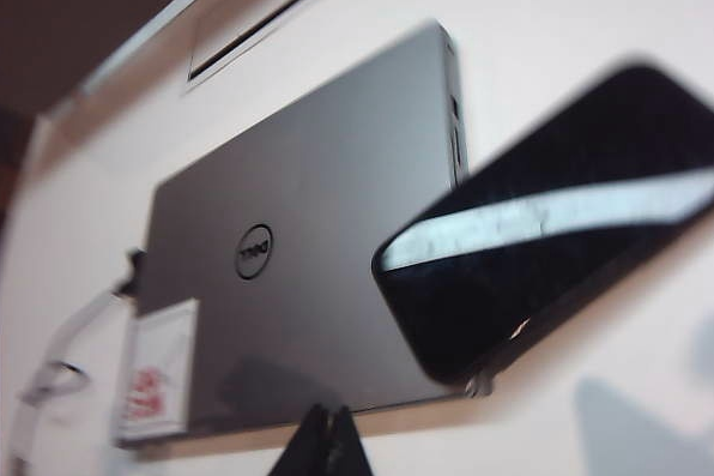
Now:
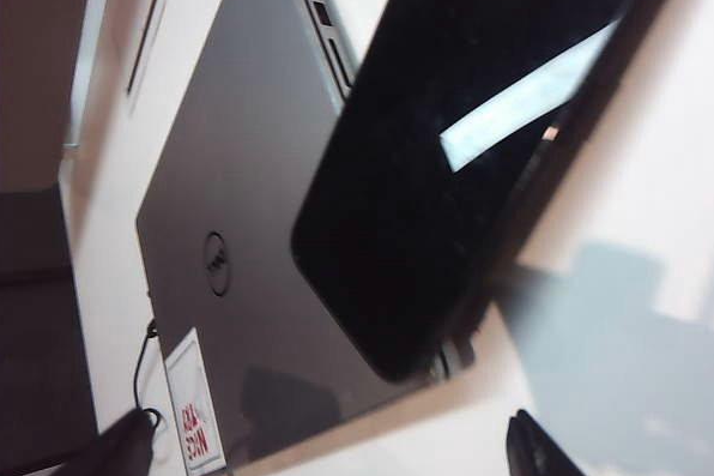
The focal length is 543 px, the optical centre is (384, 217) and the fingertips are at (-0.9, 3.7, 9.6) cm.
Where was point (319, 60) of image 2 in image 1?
[446, 139]
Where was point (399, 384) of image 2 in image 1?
[442, 385]
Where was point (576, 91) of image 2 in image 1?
[660, 225]
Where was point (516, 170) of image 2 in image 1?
[597, 264]
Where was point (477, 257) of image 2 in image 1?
[545, 310]
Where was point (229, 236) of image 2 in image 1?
[281, 234]
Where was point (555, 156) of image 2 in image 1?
[624, 263]
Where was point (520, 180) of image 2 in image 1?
[599, 269]
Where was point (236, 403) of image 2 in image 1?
[220, 379]
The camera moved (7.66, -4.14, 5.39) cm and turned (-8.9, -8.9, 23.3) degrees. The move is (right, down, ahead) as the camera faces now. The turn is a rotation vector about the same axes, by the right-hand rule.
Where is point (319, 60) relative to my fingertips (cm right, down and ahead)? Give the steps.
Same point in image 1: (446, 139)
Lens distortion: small
Corrected for the turn = (446, 139) rotated by (8.9, 8.9, -23.3) degrees = (479, 12)
Shift in x = 479 - 319 = 160 px
Pixels from centre = 479 - 384 = 95 px
Depth = (focal length * move right - pixels from centre * move ahead) / shift = (543 * 7.66 - 95 * 5.39) / 160 = (4159.38 - 512.05) / 160 = 3647.33 / 160 = 22.8 cm
Right of the camera = (x - centre x) * depth / focal length = (319 - 384) * 22.8 / 543 = -2.7 cm
Down from the camera = (y - centre y) * depth / focal length = (60 - 217) * 22.8 / 543 = -6.6 cm
Offset = (right, down, depth) - fingertips = (-2.7, -6.6, 22.8) - (-0.9, 3.7, 9.6) = (-1.8, -10.3, 13.2) cm
Between the fingers? no
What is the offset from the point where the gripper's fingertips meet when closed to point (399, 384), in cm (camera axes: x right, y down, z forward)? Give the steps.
Same point in image 1: (442, 385)
Lens distortion: small
Corrected for the turn = (442, 385) rotated by (8.9, 8.9, -23.3) degrees = (570, 249)
Shift in x = 570 - 399 = 171 px
Pixels from centre = 570 - 384 = 186 px
Depth = (focal length * move right - pixels from centre * move ahead) / shift = (543 * 7.66 - 186 * 5.39) / 171 = (4159.38 - 1002.54) / 171 = 3156.84 / 171 = 18.5 cm
Right of the camera = (x - centre x) * depth / focal length = (399 - 384) * 18.5 / 543 = 0.5 cm
Down from the camera = (y - centre y) * depth / focal length = (384 - 217) * 18.5 / 543 = 5.7 cm
Offset = (right, down, depth) - fingertips = (0.5, 5.7, 18.5) - (-0.9, 3.7, 9.6) = (1.4, 2.0, 8.9) cm
Between the fingers? no
